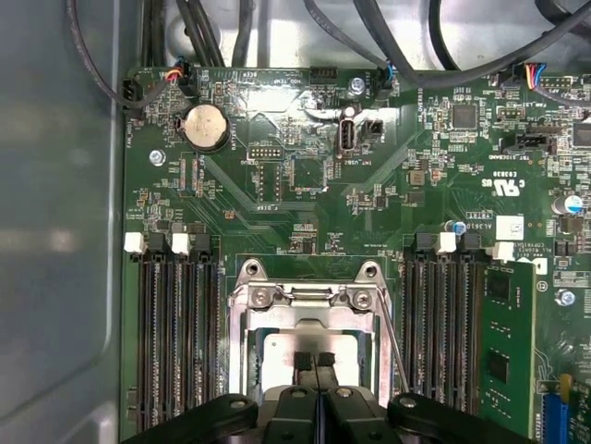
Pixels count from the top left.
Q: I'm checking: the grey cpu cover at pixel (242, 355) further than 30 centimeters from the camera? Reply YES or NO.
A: NO
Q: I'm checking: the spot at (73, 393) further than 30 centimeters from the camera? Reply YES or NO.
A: NO
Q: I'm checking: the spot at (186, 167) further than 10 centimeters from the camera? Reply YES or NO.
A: YES
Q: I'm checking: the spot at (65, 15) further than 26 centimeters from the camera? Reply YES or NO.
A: NO
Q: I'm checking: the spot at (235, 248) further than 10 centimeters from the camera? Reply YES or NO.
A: YES
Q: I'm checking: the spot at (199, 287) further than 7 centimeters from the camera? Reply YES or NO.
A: YES
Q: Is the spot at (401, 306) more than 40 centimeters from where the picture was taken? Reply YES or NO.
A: NO
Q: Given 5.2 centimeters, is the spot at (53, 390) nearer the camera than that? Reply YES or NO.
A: NO
